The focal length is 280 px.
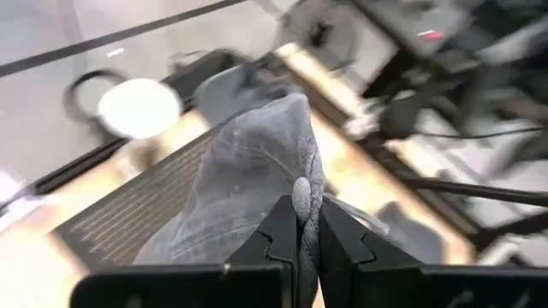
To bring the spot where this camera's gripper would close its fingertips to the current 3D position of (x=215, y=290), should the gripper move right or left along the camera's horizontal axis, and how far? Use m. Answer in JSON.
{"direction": "left", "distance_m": 0.018}

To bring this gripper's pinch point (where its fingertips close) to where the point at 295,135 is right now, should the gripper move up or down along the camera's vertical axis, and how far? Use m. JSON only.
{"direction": "up", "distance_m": 0.029}

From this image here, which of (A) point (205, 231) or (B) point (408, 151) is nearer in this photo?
(A) point (205, 231)

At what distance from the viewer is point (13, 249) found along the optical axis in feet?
1.248

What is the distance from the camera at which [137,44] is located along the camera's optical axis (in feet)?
6.030

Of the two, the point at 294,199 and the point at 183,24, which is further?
the point at 183,24

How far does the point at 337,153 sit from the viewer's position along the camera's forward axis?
2.297 feet

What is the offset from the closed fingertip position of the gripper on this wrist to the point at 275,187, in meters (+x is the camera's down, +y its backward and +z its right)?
(-0.004, -0.027, -0.011)

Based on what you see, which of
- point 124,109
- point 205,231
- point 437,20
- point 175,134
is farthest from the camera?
point 437,20

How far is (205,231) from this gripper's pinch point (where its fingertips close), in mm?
56

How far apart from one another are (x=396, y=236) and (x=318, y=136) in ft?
0.954

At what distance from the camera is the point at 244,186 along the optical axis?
144mm

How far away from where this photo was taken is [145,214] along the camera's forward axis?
1.092 feet

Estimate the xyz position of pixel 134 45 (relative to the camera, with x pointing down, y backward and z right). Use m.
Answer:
(-0.736, -1.820, -0.941)

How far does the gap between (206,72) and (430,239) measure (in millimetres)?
656

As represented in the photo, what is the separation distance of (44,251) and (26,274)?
0.103 feet

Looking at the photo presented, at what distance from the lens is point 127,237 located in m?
0.314

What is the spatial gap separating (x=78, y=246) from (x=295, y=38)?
6.745 feet

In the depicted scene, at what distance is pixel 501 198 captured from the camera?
1.986 feet

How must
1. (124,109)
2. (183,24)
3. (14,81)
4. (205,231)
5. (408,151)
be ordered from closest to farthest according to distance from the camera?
1. (205,231)
2. (124,109)
3. (408,151)
4. (14,81)
5. (183,24)

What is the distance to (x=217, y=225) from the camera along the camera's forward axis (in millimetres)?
137

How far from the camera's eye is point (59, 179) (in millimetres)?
433

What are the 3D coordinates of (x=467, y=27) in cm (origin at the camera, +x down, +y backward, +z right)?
(-13.1, -27.7, 19.3)

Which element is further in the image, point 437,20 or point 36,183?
point 437,20

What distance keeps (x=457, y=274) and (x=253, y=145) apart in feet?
0.379

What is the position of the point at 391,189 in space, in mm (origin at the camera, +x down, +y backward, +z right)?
(84, -709, 296)

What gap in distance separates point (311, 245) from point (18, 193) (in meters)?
0.481
